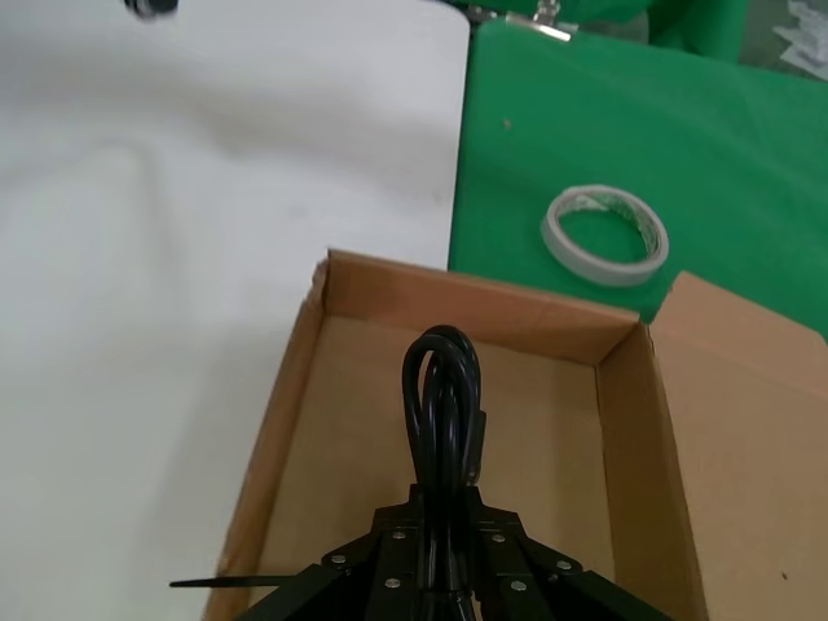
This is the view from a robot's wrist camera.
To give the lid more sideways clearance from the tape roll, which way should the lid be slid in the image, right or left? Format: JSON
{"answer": "right"}
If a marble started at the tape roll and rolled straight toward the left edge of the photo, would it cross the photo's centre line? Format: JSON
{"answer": "yes"}
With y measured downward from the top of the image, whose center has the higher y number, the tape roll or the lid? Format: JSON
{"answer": "the lid"}
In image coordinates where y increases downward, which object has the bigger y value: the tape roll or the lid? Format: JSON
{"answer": "the lid"}
